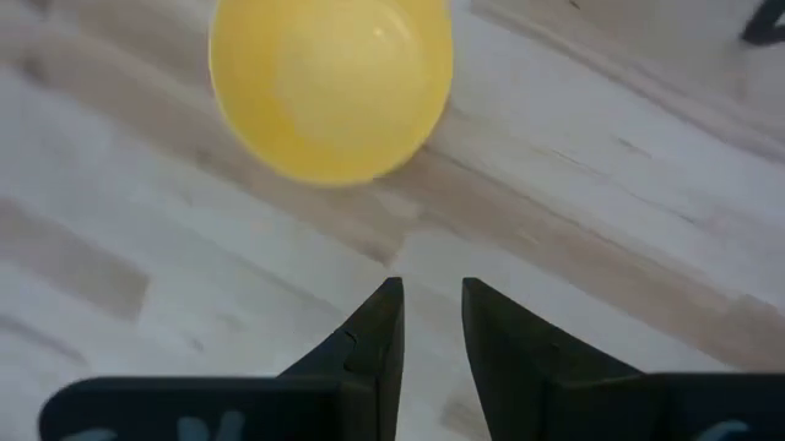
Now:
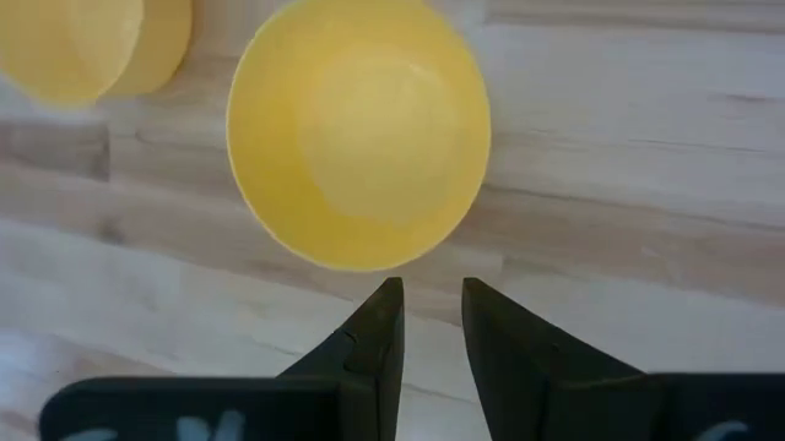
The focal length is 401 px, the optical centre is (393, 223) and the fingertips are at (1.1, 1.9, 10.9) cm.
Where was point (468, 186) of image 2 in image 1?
[413, 136]
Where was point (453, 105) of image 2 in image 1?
[420, 67]
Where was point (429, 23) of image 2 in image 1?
out of view
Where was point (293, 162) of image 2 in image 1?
[268, 70]
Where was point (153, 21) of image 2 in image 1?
out of view
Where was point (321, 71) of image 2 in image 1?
out of view
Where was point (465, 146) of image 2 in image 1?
[419, 104]
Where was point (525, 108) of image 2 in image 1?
[474, 91]
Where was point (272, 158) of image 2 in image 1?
[251, 60]
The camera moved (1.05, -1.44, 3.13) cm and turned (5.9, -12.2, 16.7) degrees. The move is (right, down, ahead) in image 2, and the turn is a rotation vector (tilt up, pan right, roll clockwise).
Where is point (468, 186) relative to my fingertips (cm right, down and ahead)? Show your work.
In image 1: (413, 136)
Lens distortion: small
Without the rotation = (413, 136) rotated by (-5.9, 12.2, -16.7) degrees = (478, 162)
Shift in y = 162 - 186 = -24 px
Pixels from centre = 162 - 223 = -61 px
Depth = (focal length * move down - pixels from centre * move ahead) / shift = (401 * (-1.44) - (-61) * 3.13) / (-24) = (-577.44 - (-190.93)) / (-24) = -386.51 / (-24) = 16.1 cm
Right of the camera = (x - centre x) * depth / focal length = (468 - 393) * 16.1 / 401 = 3.0 cm
Down from the camera = (y - centre y) * depth / focal length = (186 - 223) * 16.1 / 401 = -1.5 cm
Offset = (right, down, depth) - fingertips = (3.0, -1.5, 16.1) - (1.1, 1.9, 10.9) = (1.9, -3.4, 5.2) cm
Would closing now pinch that exact spot? no
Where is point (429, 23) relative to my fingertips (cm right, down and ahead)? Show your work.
In image 1: out of view, so can't triangulate
Estimated depth ≈ 15.6 cm
Right of the camera = (x - centre x) * depth / focal length = (429 - 393) * 15.6 / 401 = 1.4 cm
Down from the camera = (y - centre y) * depth / focal length = (23 - 223) * 15.6 / 401 = -7.8 cm
Offset = (right, down, depth) - fingertips = (1.4, -7.8, 15.6) - (1.1, 1.9, 10.9) = (0.3, -9.7, 4.7) cm
Would closing now pinch that exact spot? no
